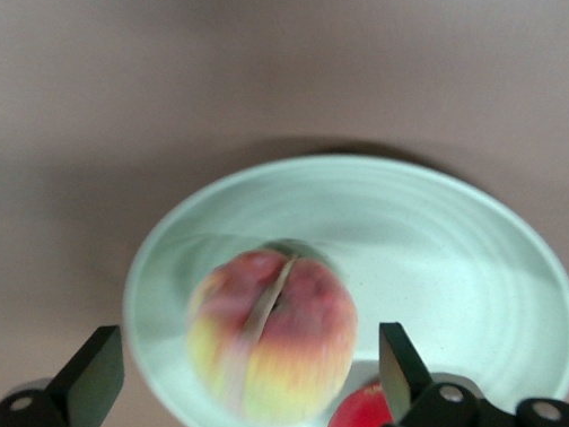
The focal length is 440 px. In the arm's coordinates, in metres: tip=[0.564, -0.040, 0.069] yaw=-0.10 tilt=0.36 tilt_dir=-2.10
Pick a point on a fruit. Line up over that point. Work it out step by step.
Fruit: pixel (271, 316)
Spot straight below the gripper: (266, 280)
Gap right in the image ≈ 0.005 m
Gap up in the image ≈ -0.008 m
Image right, in the arm's axes = (cos(yaw), sin(yaw)) = (cos(-0.10), sin(-0.10)) = (0.995, -0.100)
Image up, in the arm's axes = (-sin(yaw), cos(yaw)) = (0.100, 0.995)
Move = gap right × image right + gap up × image up = 0.005 × (0.995, -0.100) + (-0.008) × (0.100, 0.995) = (0.004, -0.008) m
Goal = tip + move = (0.564, -0.040) + (0.004, -0.008) = (0.568, -0.048) m
Distance to move = √(0.004² + (-0.008)²) = 0.009 m
Lined up to begin with (within 0.02 m)? 0.009 < 0.02, so yes
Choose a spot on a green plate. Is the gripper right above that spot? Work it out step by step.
Green plate: pixel (429, 254)
Spot straight below the gripper: (266, 280)
Gap right in the image ≈ 0.076 m
Gap up in the image ≈ -0.004 m
Image right, in the arm's axes = (cos(yaw), sin(yaw)) = (cos(-0.10), sin(-0.10)) = (0.995, -0.100)
Image up, in the arm's axes = (-sin(yaw), cos(yaw)) = (0.100, 0.995)
Move = gap right × image right + gap up × image up = 0.076 × (0.995, -0.100) + (-0.004) × (0.100, 0.995) = (0.075, -0.012) m
Goal = tip + move = (0.564, -0.040) + (0.075, -0.012) = (0.639, -0.052) m
Distance to move = √(0.075² + (-0.012)²) = 0.076 m
Lined up (within 0.02 m)? 0.076 ≥ 0.02, so no
